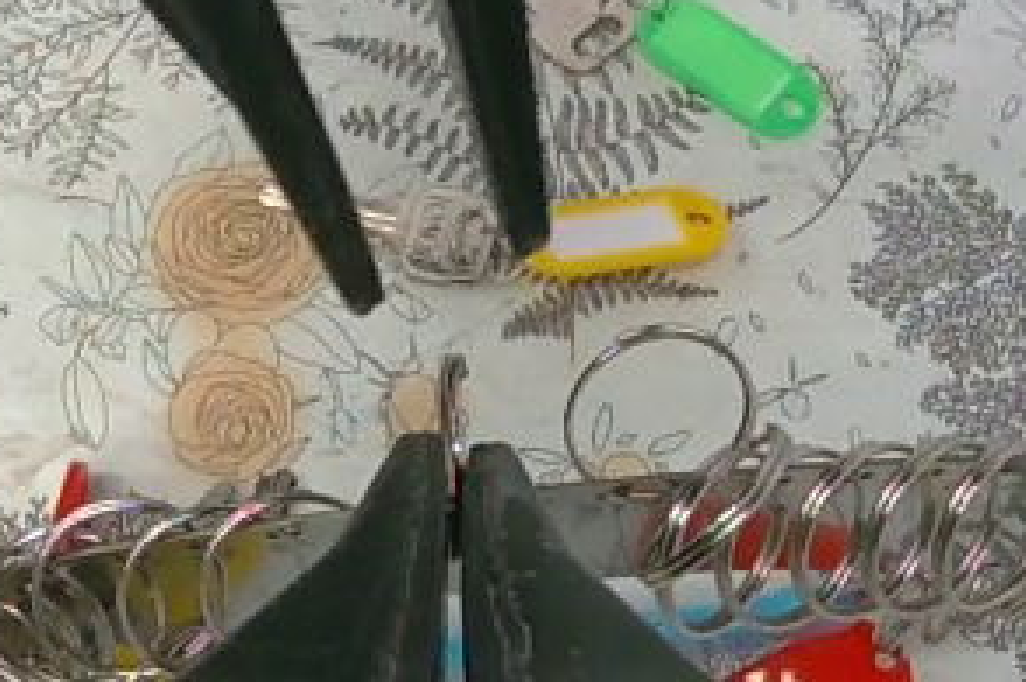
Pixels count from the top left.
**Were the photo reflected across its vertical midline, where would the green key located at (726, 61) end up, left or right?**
left

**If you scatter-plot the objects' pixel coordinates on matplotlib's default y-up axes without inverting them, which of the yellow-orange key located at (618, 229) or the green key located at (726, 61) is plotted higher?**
the yellow-orange key

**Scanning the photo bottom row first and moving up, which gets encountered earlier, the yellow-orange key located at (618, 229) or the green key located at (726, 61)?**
the yellow-orange key

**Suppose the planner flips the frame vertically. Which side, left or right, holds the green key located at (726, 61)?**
right

